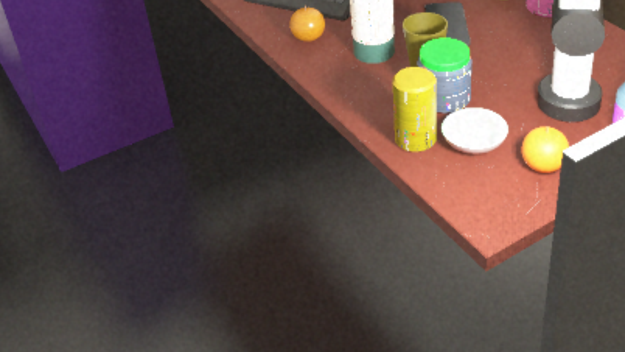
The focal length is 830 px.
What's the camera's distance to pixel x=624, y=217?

0.96m

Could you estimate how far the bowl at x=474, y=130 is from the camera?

1.31m

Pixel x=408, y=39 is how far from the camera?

1.41m

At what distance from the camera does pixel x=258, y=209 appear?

2.55m

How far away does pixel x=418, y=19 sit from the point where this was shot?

1.44m

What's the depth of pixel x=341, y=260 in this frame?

2.36m

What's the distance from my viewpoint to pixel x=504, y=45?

1.50m

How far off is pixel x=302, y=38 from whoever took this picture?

1.54m

